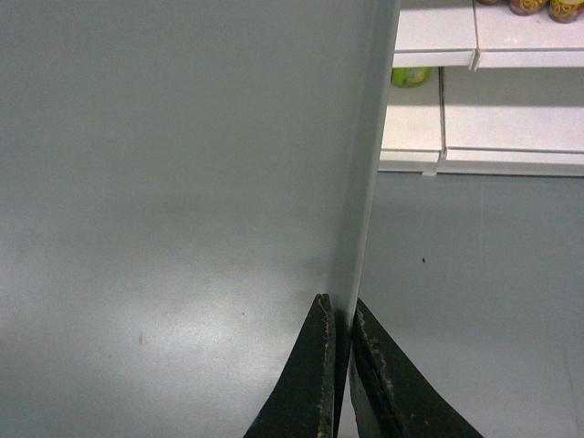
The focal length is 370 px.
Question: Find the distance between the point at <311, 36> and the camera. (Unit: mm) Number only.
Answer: 140

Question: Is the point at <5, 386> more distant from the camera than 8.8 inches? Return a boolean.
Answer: false

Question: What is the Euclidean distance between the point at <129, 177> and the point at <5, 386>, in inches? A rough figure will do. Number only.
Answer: 3

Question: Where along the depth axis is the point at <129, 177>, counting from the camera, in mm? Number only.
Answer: 127

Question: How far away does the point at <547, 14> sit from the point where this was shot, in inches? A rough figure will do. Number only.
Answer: 28

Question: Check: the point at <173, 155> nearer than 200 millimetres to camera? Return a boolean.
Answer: true

